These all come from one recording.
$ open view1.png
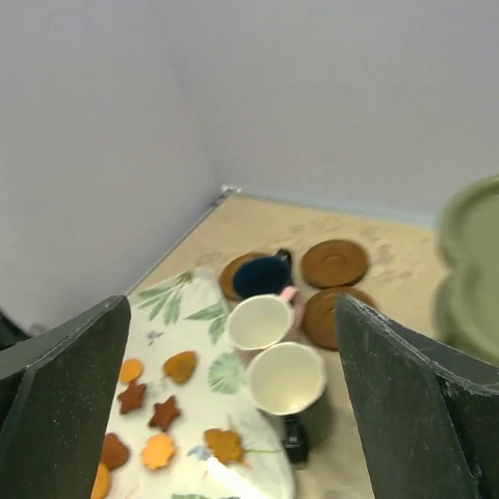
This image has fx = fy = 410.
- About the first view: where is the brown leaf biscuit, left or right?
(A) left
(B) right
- A
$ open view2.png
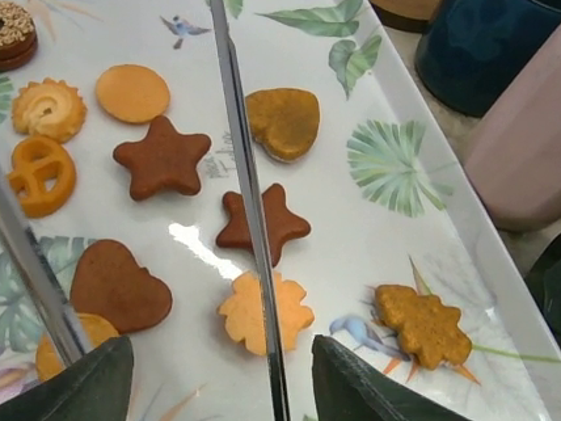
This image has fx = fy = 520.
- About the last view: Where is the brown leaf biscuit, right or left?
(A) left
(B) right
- B
